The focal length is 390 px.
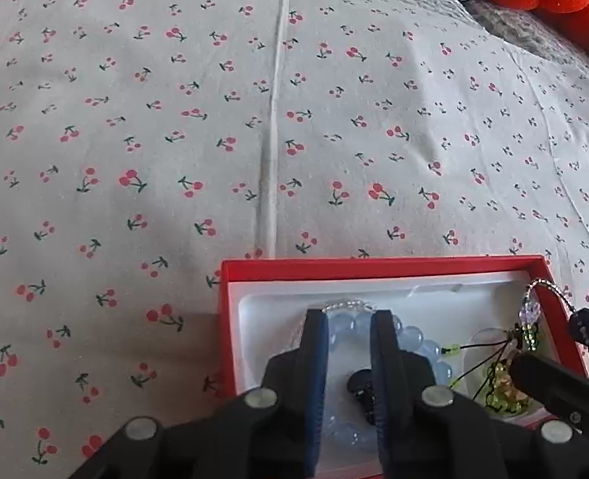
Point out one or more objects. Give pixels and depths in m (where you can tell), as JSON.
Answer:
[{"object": "pale blue bead bracelet", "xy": [417, 342]}, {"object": "cherry-print bed sheet", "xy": [110, 142], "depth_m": 0.230}, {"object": "red jewelry box", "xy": [233, 327]}]

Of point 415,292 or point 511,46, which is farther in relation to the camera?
point 511,46

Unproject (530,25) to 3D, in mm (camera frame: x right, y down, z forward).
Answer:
(434, -408, 559)

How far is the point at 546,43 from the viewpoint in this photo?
1.675 feet

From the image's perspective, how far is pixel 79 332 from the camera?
0.168 m

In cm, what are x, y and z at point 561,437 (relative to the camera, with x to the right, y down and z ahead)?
(5.0, 4.0, 5.5)

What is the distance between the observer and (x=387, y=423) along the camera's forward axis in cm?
7.1

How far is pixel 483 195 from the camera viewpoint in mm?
279

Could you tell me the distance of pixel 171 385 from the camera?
168mm

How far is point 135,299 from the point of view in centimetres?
18.5

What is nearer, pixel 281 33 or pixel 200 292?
pixel 200 292

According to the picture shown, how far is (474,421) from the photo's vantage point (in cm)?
6.4

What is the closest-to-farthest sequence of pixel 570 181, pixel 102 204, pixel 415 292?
1. pixel 415 292
2. pixel 102 204
3. pixel 570 181

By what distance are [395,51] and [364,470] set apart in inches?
13.00

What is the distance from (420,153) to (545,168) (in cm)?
16.3

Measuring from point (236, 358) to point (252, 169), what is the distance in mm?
136

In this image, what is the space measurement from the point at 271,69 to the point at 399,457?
0.293m

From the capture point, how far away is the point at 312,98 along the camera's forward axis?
11.54 inches
